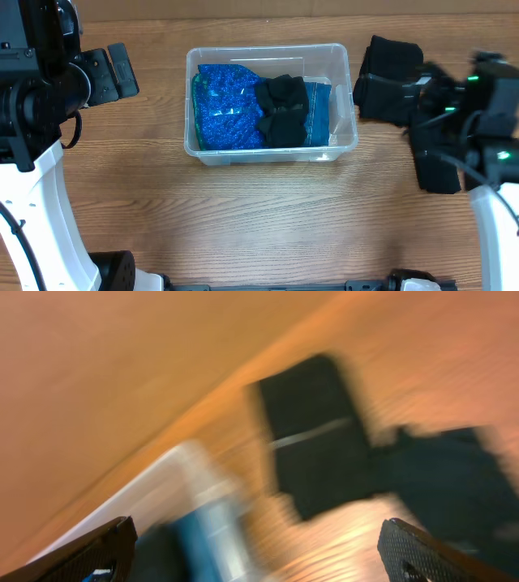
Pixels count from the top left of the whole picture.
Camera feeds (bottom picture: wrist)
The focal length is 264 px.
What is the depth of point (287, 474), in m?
0.39
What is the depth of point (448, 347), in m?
0.37
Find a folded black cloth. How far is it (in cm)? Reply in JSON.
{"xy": [316, 432], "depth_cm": 37.2}
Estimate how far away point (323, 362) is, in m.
0.41
